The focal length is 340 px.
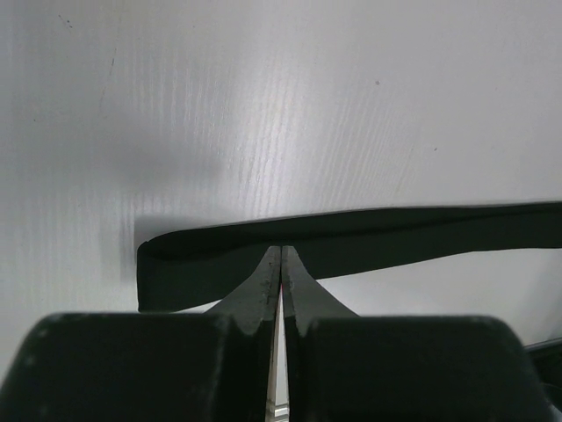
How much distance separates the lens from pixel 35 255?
15.5 centimetres

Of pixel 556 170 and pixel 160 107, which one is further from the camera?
pixel 556 170

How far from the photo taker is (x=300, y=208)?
0.203m

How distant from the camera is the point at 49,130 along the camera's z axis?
137mm

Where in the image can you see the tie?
[421, 237]

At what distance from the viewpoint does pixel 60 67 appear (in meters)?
0.130

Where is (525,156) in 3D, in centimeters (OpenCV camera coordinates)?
(18.9, -4.1, 26.0)

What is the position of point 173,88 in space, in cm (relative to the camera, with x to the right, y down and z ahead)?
(-4.7, -5.3, 14.8)

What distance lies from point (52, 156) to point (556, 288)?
0.499 meters

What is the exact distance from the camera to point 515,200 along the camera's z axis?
0.924ft

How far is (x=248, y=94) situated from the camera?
0.162 m

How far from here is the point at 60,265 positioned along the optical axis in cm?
16.2

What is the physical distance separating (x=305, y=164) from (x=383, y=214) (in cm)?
7.3

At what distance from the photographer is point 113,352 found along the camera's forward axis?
0.032 meters

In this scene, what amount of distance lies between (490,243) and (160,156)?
27.6cm

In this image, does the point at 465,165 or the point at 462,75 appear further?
the point at 465,165

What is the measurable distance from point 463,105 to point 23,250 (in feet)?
0.836

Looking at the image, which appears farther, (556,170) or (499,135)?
(556,170)
